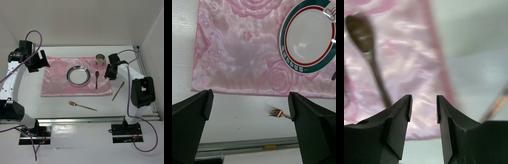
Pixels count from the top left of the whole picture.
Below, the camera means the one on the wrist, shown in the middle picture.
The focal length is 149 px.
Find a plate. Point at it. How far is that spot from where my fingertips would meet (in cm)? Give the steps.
Where the fingertips would meet: at (249, 94), depth: about 14.9 cm
Plate: at (311, 35), depth: about 40.6 cm
Forward = object depth - fingertip depth = 40.6 - 14.9 = 25.7 cm
Right of the fingertips: about 15.9 cm
Down from the fingertips: about -13.4 cm
Straight-line distance = sqrt(forward^2 + right^2 + down^2) = sqrt(25.7^2 + 15.9^2 + (-13.4)^2) = 33.1 cm
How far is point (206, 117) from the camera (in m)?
0.139
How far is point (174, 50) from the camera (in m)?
0.318
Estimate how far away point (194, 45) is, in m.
0.326
